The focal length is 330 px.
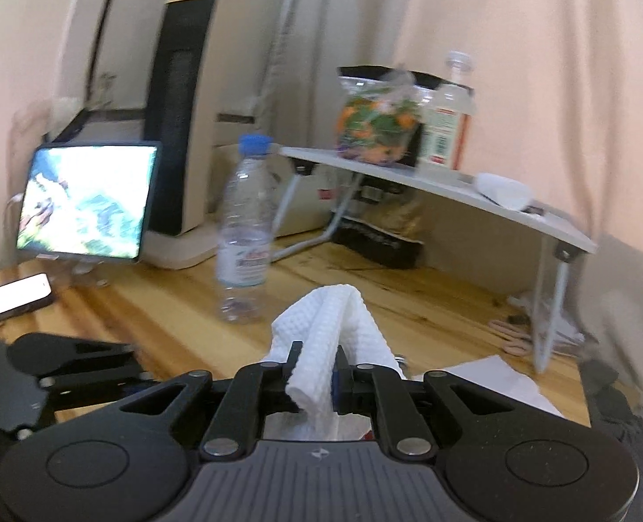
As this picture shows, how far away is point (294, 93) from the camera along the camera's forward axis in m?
0.71

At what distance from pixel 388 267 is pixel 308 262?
0.16m

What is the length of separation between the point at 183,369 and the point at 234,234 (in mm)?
152

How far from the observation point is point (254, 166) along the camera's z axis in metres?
0.33

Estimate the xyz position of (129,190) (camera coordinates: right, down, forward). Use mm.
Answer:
(-258, -99, 383)

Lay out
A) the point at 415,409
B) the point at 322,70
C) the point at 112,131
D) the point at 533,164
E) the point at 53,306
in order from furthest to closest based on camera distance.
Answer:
the point at 322,70
the point at 533,164
the point at 112,131
the point at 53,306
the point at 415,409

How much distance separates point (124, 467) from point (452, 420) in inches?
2.67

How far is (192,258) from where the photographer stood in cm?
49.3

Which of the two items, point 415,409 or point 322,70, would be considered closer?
point 415,409

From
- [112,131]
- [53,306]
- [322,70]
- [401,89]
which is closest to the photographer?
[53,306]

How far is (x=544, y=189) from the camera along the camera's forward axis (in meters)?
0.52

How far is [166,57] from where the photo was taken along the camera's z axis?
419 millimetres

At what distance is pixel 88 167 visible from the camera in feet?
1.21

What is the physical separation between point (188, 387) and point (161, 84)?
53.8 cm

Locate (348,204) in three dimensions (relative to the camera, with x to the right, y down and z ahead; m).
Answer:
(0.057, -0.122, 0.697)

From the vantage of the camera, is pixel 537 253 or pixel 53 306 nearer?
pixel 53 306

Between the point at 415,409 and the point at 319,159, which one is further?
the point at 319,159

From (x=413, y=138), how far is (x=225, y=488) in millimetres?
512

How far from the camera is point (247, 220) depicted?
33.8 cm

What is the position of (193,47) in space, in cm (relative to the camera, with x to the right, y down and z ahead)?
(-19.9, -34.0, 40.8)

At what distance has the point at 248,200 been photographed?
0.33 metres

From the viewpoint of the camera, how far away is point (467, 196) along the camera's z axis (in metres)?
0.34

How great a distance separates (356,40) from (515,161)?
0.42 meters
